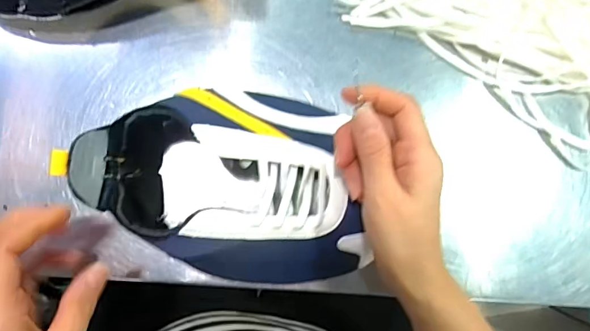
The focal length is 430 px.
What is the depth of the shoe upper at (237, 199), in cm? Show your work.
Endpoints: (66, 181), (360, 207)
True size ≈ 21.6 cm
Size in pixels = √((360 − 66)² + (207 − 181)²) = 295 px
Depth = focal length × true size / size in pixels = 430 × 21.6 / 295 = 31.5 cm
